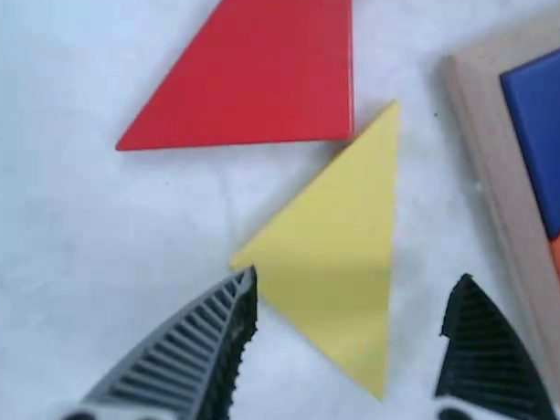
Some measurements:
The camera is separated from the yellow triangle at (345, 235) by one hundred twenty-nine millimetres.
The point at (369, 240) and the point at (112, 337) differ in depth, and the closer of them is the point at (369, 240).
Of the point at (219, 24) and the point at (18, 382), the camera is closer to the point at (219, 24).
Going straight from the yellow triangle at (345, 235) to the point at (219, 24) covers seventy-one millimetres.
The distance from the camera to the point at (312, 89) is one hundred thirteen millimetres.
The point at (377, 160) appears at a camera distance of one hundred twenty-two millimetres.
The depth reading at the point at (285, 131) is one hundred sixteen millimetres.
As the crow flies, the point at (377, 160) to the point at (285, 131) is twenty-nine millimetres.
